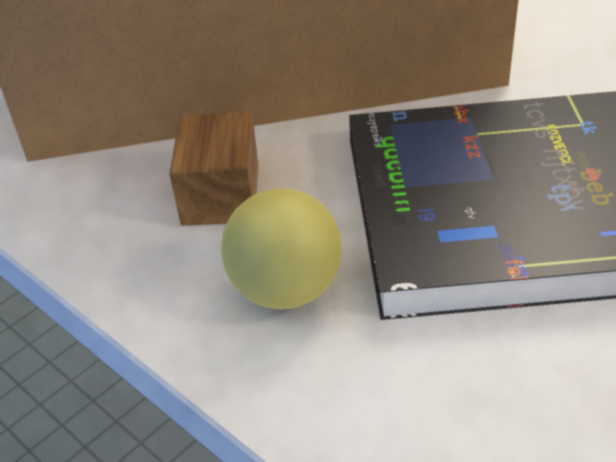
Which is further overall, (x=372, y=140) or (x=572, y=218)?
(x=372, y=140)

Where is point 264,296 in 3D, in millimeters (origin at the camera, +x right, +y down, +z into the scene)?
(-20, 30, 388)

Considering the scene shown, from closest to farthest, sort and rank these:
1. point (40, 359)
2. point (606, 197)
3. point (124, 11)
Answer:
1. point (606, 197)
2. point (124, 11)
3. point (40, 359)

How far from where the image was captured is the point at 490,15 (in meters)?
0.506

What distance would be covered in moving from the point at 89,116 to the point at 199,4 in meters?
0.095

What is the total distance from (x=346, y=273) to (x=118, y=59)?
0.178 meters

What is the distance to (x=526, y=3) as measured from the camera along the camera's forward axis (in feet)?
2.023

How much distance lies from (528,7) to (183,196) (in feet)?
1.017

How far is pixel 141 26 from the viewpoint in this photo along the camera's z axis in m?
0.470

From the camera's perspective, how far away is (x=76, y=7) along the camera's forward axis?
1.496 ft

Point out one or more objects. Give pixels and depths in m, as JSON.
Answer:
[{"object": "ball", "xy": [281, 248], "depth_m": 0.377}]

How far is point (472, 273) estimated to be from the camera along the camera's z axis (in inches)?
15.67

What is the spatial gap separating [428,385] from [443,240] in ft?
0.245

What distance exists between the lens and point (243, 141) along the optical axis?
17.78 inches

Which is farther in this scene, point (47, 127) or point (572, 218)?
point (47, 127)

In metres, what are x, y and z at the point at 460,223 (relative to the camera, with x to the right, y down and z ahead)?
(0.075, -0.004, 0.423)

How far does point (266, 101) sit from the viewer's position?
517 mm

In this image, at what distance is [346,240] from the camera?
1.471 feet
